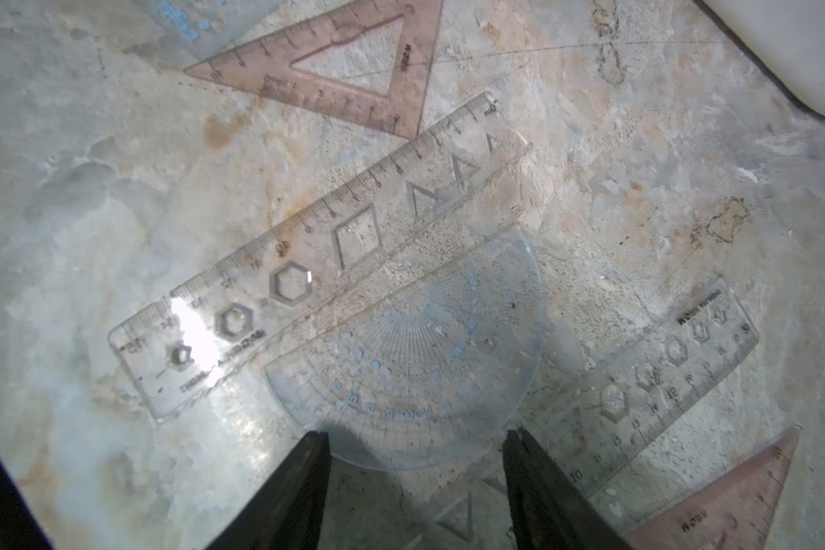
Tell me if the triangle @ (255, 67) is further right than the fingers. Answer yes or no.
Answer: No.
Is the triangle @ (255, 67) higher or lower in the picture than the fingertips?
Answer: The triangle @ (255, 67) is higher in the picture.
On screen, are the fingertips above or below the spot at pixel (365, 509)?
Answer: In the image, the fingertips are above the spot at pixel (365, 509).
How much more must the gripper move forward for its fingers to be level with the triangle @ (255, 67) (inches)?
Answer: The remaining forward travel before the fingers are even with the triangle @ (255, 67) is 3.0in.
